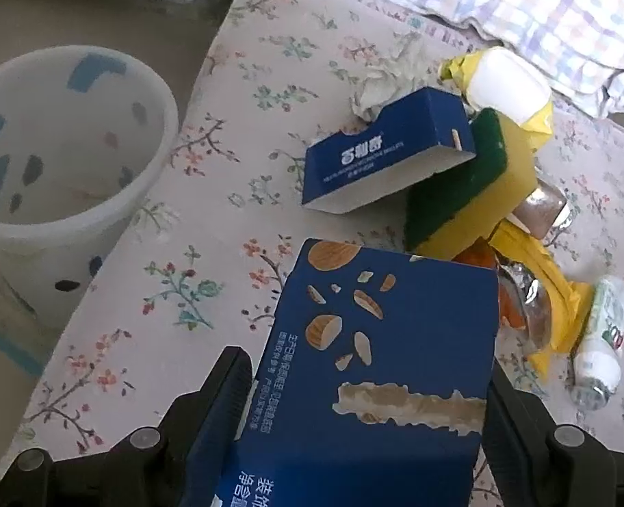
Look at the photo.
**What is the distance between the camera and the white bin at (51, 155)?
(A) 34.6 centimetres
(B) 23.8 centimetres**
A

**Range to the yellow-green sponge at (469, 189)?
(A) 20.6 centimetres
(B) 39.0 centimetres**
A

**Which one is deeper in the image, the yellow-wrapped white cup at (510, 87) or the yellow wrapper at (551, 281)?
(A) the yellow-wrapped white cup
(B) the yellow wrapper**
A

